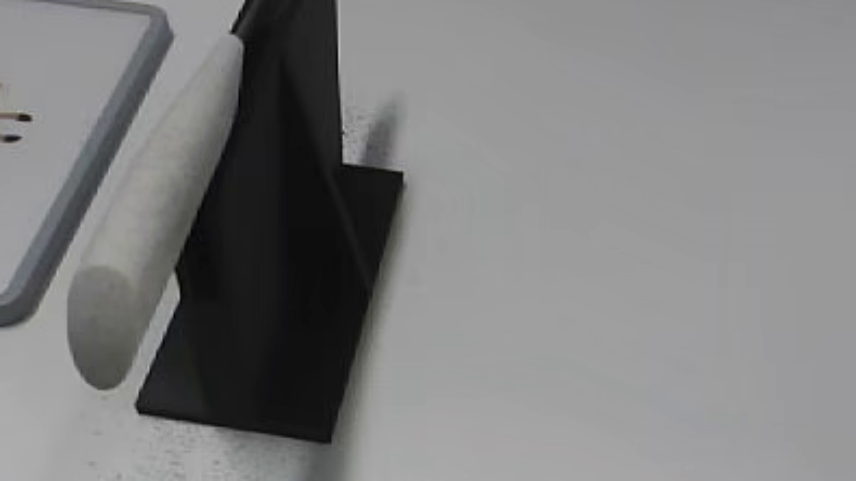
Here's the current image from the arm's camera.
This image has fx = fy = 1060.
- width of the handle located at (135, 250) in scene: 2.1 cm
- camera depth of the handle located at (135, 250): 26.7 cm
